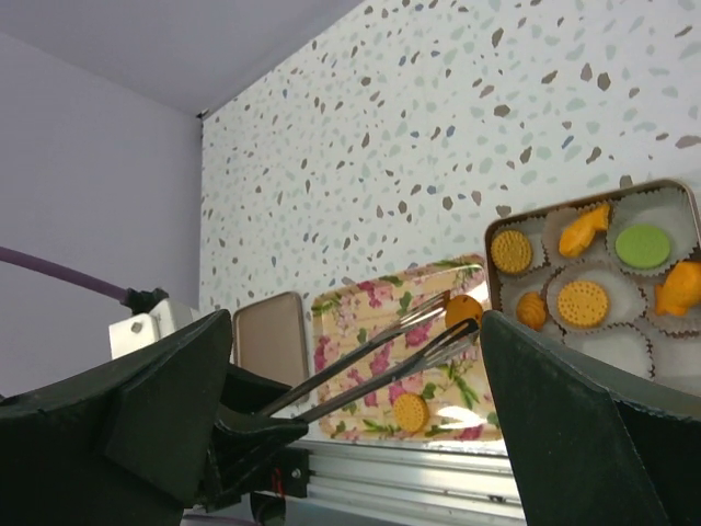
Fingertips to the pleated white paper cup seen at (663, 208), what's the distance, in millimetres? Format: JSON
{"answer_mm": 384}
